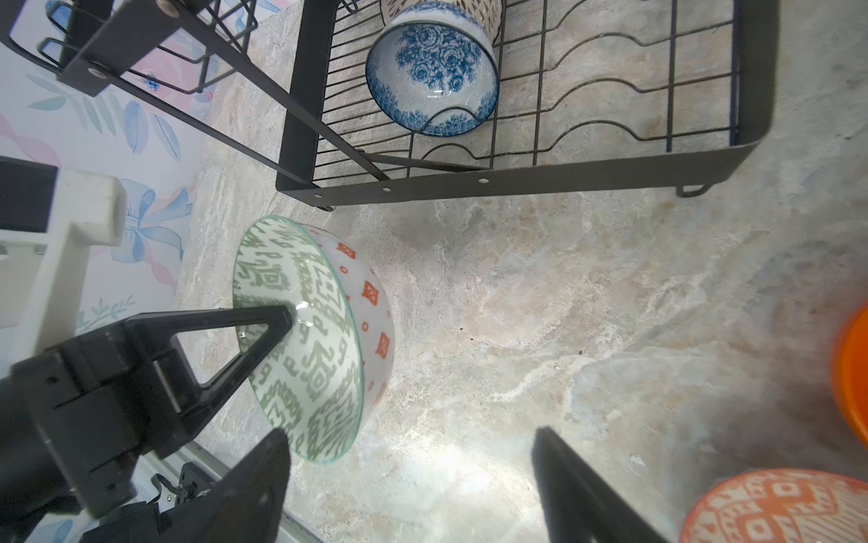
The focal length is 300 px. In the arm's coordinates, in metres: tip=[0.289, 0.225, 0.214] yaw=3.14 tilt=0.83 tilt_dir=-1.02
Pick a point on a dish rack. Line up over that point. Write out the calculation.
Dish rack: at (549, 123)
Going straight down, the gripper lands at: (521, 377)
Error right in the picture ≈ 0.044 m
Error up in the picture ≈ 0.212 m
Picture right, in the arm's axes = (cos(yaw), sin(yaw)) = (cos(3.14), sin(3.14)) = (-1.000, 0.002)
Picture up, in the arm's axes = (-sin(yaw), cos(yaw)) = (-0.002, -1.000)
Move = error right · picture right + error up · picture up = 0.044 · (-1.000, 0.002) + 0.212 · (-0.002, -1.000) = (-0.044, -0.212) m
Goal = tip + move = (0.289, 0.225) + (-0.044, -0.212) = (0.245, 0.013) m
Distance to move = √((-0.044)² + (-0.212)²) = 0.217 m
Lined up already (within 0.02 m)? 0.217 ≥ 0.02, so no
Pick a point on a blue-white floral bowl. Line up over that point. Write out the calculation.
Blue-white floral bowl: at (429, 69)
Going straight down, the gripper lands at: (521, 377)
Error right in the picture ≈ -0.055 m
Error up in the picture ≈ 0.276 m
Picture right, in the arm's axes = (cos(yaw), sin(yaw)) = (cos(3.14), sin(3.14)) = (-1.000, 0.002)
Picture up, in the arm's axes = (-sin(yaw), cos(yaw)) = (-0.002, -1.000)
Move = error right · picture right + error up · picture up = -0.055 · (-1.000, 0.002) + 0.276 · (-0.002, -1.000) = (0.054, -0.276) m
Goal = tip + move = (0.289, 0.225) + (0.054, -0.276) = (0.343, -0.051) m
Distance to move = √(0.054² + (-0.276)²) = 0.281 m
Lined up already (within 0.02 m)? 0.281 ≥ 0.02, so no
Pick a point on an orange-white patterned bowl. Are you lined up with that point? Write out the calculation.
Orange-white patterned bowl: at (766, 517)
Going straight down, the gripper lands at: (521, 377)
Error right in the picture ≈ 0.136 m
Error up in the picture ≈ -0.068 m
Picture right, in the arm's axes = (cos(yaw), sin(yaw)) = (cos(3.14), sin(3.14)) = (-1.000, 0.002)
Picture up, in the arm's axes = (-sin(yaw), cos(yaw)) = (-0.002, -1.000)
Move = error right · picture right + error up · picture up = 0.136 · (-1.000, 0.002) + (-0.068) · (-0.002, -1.000) = (-0.136, 0.068) m
Goal = tip + move = (0.289, 0.225) + (-0.136, 0.068) = (0.153, 0.293) m
Distance to move = √((-0.136)² + 0.068²) = 0.152 m
Lined up (within 0.02 m)? 0.152 ≥ 0.02, so no
